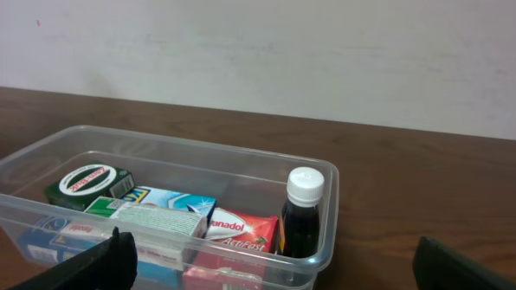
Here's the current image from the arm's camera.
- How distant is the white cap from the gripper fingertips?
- around 132 millimeters
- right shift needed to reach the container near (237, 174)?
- nope
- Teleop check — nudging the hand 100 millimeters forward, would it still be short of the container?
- yep
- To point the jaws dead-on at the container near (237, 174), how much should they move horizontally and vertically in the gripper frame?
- left: 44 millimeters, down: 84 millimeters
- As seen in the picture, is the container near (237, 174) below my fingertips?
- nope
